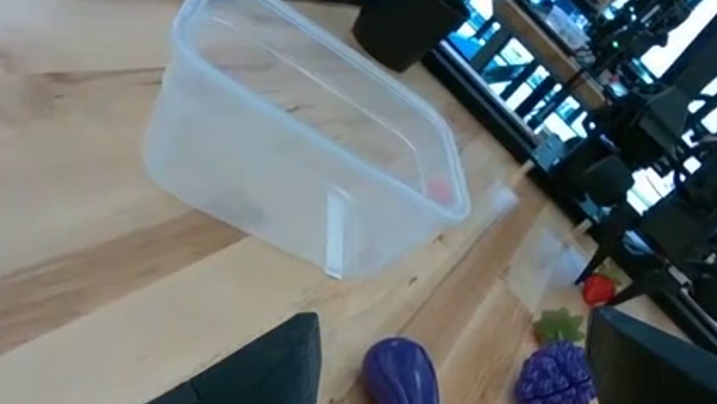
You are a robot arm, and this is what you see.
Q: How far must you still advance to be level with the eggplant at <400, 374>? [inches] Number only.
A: 5.6
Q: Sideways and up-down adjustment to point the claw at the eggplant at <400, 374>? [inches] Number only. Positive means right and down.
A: (-0.4, 4.1)
